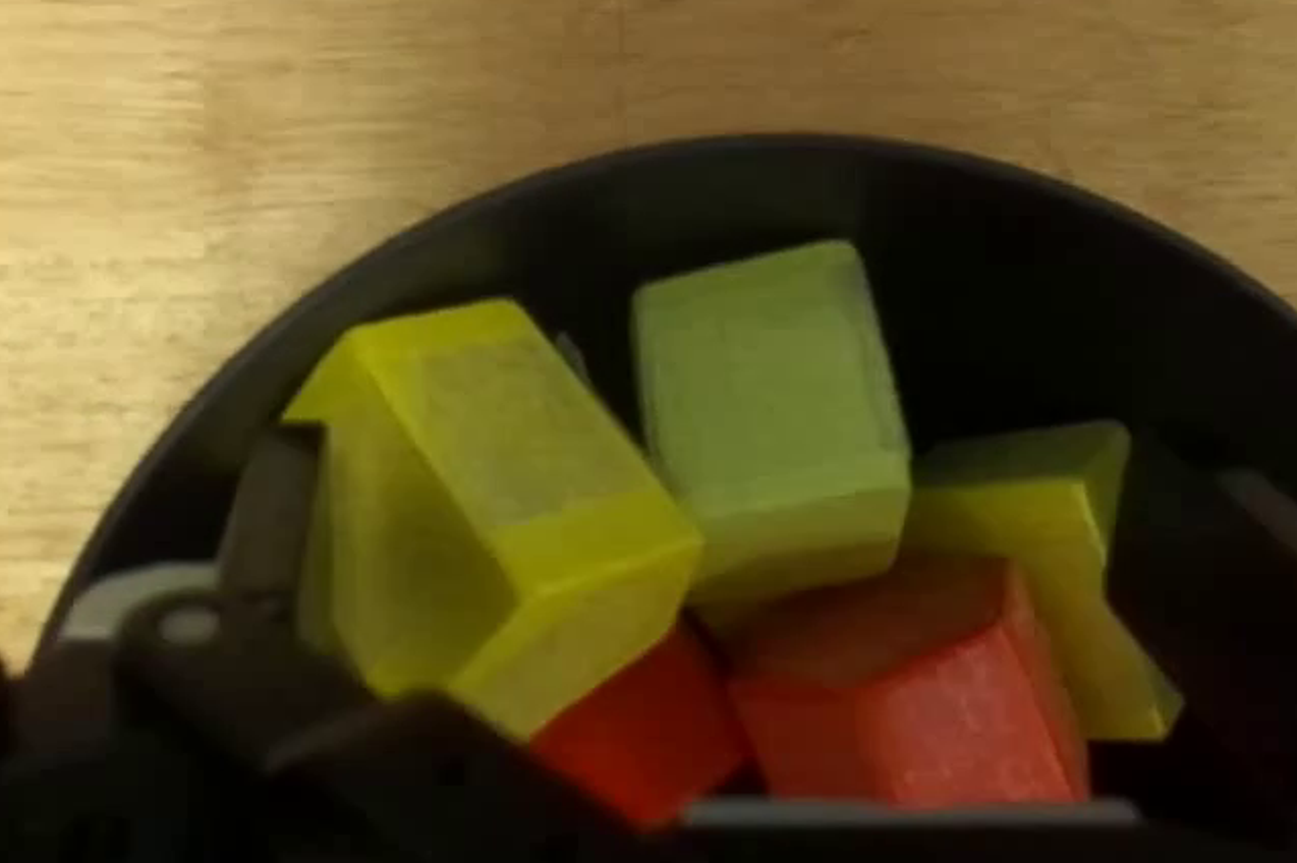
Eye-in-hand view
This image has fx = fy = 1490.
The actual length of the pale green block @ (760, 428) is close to 1.6 inches.
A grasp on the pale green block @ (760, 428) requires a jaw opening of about 1.1 inches.
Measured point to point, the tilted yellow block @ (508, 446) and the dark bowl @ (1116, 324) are 2.8 inches apart.
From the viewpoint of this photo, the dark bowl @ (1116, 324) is 6.7 inches away.
